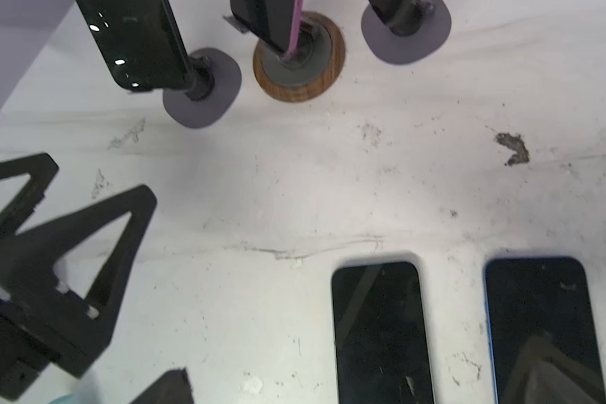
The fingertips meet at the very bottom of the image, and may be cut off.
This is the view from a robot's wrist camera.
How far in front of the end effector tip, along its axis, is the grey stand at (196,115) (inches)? 11.4
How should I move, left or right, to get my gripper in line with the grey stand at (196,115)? left
